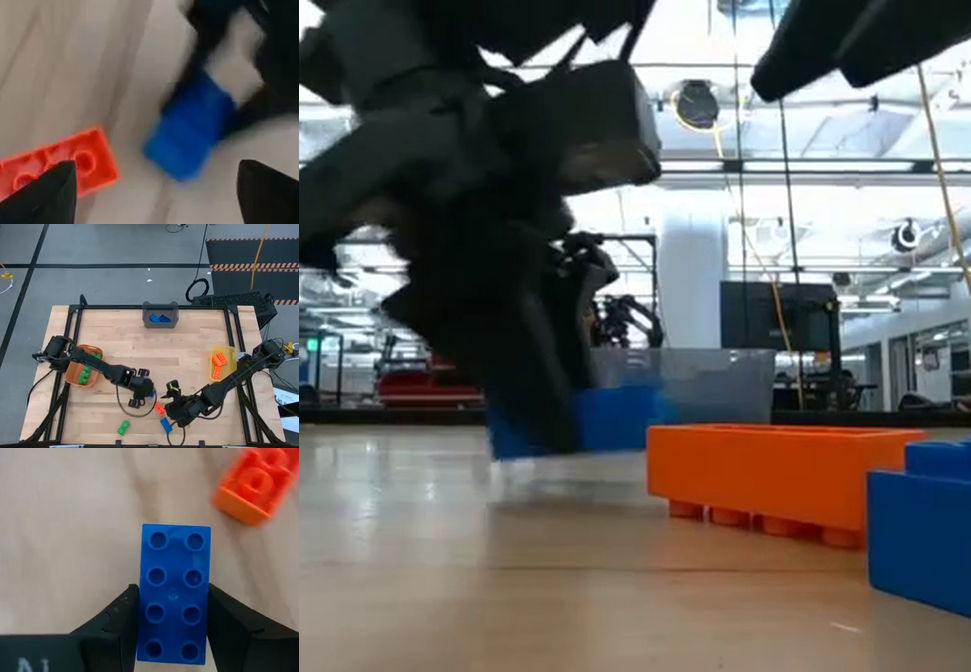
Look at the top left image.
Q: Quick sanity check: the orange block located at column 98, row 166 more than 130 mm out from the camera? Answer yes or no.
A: Yes.
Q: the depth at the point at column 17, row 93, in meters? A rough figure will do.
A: About 0.22 m.
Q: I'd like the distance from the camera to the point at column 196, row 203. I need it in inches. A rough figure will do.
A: About 10 in.
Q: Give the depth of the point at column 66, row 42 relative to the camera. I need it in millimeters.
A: About 246 mm.
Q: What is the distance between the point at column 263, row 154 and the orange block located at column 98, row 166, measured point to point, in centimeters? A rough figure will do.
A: About 13 cm.
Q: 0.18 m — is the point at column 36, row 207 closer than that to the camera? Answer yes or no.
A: Yes.
